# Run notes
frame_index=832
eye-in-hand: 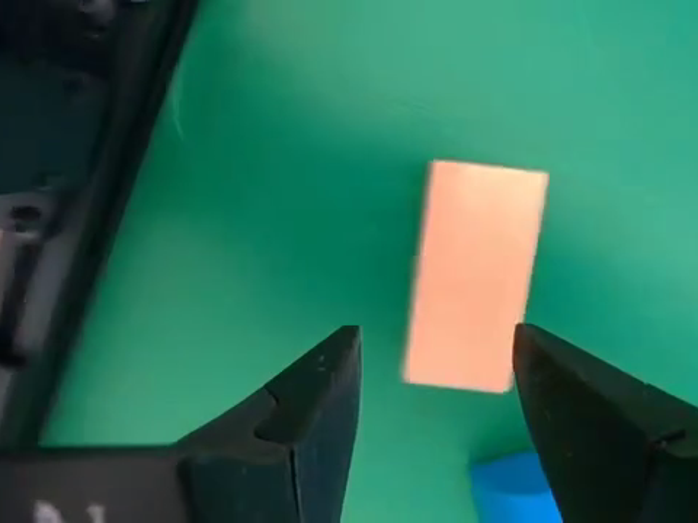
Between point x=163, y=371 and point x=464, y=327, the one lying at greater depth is point x=163, y=371.
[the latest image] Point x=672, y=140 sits 11.7 cm from the camera.
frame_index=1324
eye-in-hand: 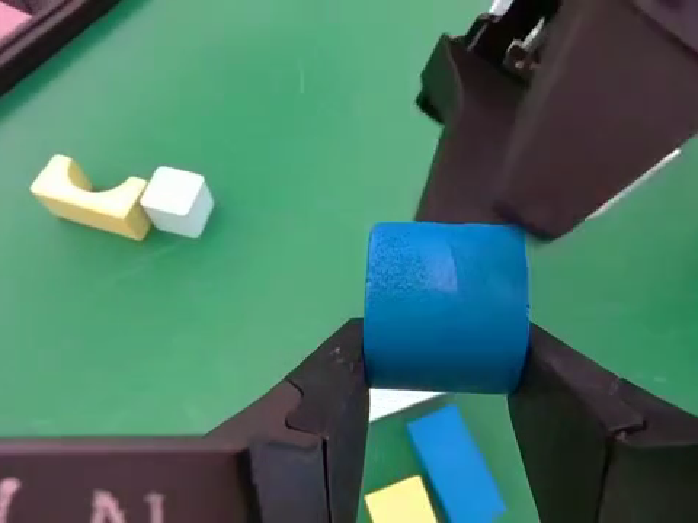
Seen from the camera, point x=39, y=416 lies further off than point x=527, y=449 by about 17.6 cm.
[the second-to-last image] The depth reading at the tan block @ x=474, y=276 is 11.6 cm.
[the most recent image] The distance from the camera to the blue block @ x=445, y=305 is 8.4 cm.
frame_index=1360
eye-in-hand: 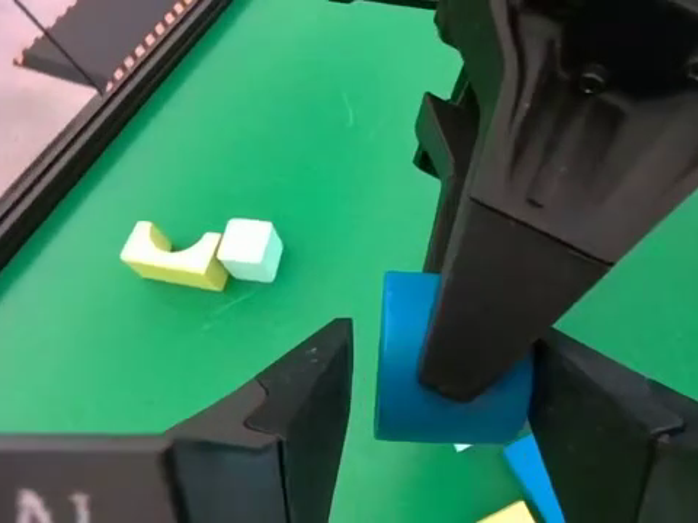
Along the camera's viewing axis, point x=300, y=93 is 39.8 cm out.
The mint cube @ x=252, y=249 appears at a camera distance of 29.6 cm.
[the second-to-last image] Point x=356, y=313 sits 28.9 cm from the camera.
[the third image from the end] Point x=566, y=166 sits 12.2 cm from the camera.
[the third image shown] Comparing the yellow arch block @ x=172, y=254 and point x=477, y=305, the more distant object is the yellow arch block @ x=172, y=254.
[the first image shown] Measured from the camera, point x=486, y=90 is 12.1 cm away.
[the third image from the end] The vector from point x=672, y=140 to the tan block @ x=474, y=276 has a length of 6.5 cm.
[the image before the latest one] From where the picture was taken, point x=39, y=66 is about 37.4 cm away.
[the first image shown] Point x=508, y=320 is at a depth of 11.7 cm.
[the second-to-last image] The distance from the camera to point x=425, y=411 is 26.3 cm.
